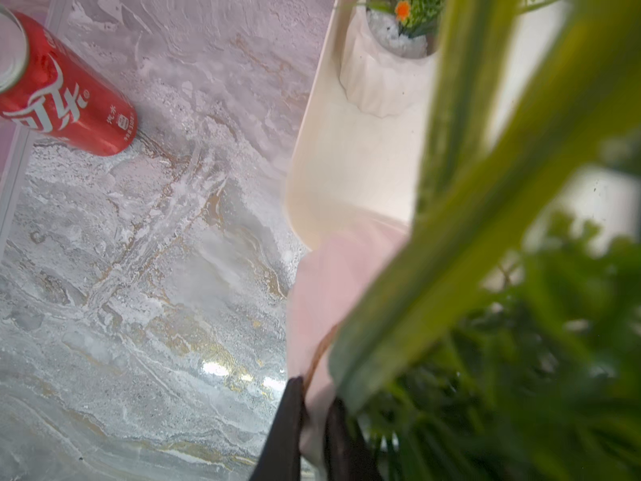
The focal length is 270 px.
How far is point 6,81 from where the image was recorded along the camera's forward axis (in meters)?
0.159

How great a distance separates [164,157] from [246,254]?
12.7 centimetres

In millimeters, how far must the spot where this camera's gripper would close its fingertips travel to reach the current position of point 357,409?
21

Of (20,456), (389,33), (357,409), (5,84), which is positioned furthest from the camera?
(20,456)

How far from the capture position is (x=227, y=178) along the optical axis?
282 mm

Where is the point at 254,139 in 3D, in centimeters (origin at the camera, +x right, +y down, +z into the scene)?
(-7.0, -10.1, 28.4)

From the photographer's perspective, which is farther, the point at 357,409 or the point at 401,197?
the point at 401,197

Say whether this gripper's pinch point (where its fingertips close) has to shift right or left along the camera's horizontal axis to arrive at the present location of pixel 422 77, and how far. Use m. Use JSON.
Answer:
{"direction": "right", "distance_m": 0.091}

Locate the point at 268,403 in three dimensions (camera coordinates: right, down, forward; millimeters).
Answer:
(-56, 163, 289)

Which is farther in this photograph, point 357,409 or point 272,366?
point 272,366

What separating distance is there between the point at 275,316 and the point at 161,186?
0.175m

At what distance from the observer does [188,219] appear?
0.916 ft

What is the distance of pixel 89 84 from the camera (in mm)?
202

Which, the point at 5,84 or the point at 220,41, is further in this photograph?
the point at 220,41

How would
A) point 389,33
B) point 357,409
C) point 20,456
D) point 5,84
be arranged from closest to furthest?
point 357,409, point 5,84, point 389,33, point 20,456

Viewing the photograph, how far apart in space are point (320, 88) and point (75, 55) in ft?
0.678

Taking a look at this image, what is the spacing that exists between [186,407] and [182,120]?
28.1 centimetres

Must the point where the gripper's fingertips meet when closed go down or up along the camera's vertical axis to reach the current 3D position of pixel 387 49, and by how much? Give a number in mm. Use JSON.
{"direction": "up", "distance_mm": 191}

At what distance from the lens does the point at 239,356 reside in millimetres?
286

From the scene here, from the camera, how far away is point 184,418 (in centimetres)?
28.2

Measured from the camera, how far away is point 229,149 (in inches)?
11.10

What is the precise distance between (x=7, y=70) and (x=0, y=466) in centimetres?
35.3

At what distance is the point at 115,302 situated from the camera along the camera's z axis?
27.4cm

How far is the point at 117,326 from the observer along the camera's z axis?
10.81 inches

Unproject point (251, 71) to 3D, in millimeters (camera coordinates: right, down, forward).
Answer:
(-74, -168, 283)

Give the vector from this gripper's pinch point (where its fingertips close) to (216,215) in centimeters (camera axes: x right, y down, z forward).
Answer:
(-10.9, -7.4, 18.6)

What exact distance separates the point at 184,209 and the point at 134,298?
0.099 m
